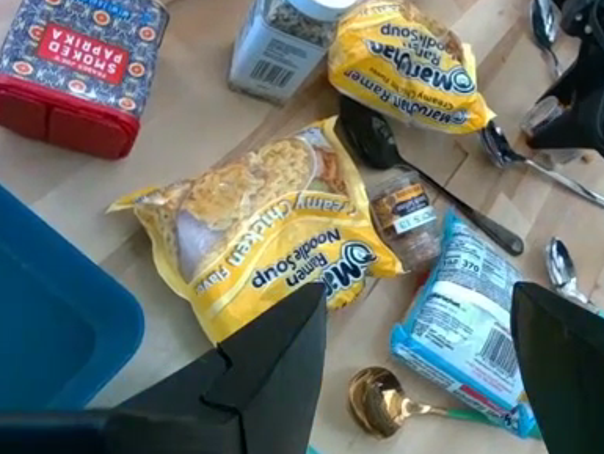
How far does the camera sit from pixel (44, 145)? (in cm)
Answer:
29.2 centimeters
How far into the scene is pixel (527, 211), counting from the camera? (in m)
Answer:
0.433 meters
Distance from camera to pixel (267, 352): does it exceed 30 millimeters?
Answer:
yes
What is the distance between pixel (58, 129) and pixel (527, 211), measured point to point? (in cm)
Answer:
36.3 centimeters
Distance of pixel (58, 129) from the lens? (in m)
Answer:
0.274 meters
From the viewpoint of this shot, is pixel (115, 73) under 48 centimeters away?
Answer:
yes
